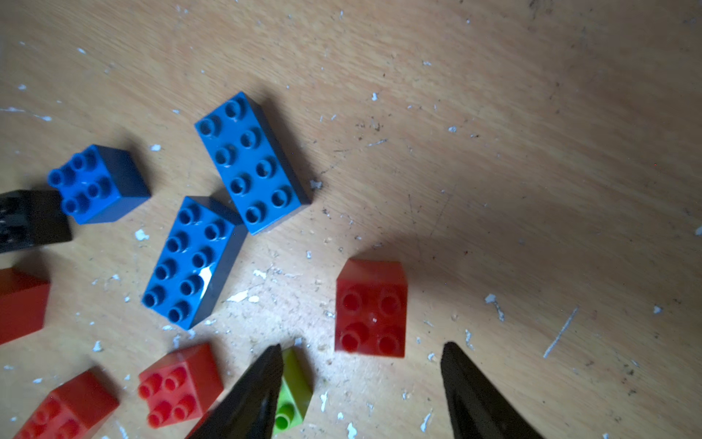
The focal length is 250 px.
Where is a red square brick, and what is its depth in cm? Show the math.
Position in the image: (370, 307)
Endpoints: (335, 306), (406, 309)
Apparent size = sqrt((406 - 335)^2 + (309 - 306)^2) = 71 px
Real size: about 3.0 cm
Distance from the camera = focal length * real size / apparent size = 250 * 3.0 / 71 = 10.6 cm
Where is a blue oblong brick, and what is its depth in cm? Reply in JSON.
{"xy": [193, 262], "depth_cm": 12.9}
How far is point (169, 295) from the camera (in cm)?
13.5
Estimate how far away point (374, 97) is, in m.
0.137
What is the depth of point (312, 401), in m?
0.152
